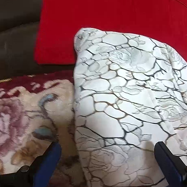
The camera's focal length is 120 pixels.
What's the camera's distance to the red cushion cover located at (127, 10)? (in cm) The camera sees the red cushion cover located at (127, 10) at a depth of 32.5 centimetres.
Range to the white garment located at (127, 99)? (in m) The white garment located at (127, 99) lies at roughly 0.147 metres from the camera.
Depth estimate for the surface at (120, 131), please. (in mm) Along the camera's viewing axis, the surface at (120, 131) is 118 millimetres out.
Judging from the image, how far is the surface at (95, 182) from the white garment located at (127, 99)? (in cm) The segment joining the surface at (95, 182) and the white garment located at (127, 99) has a length of 10.0 centimetres.
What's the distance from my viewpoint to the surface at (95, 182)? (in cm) From the lens, the surface at (95, 182) is about 9.1 centimetres away.
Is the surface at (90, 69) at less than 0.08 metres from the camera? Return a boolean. false
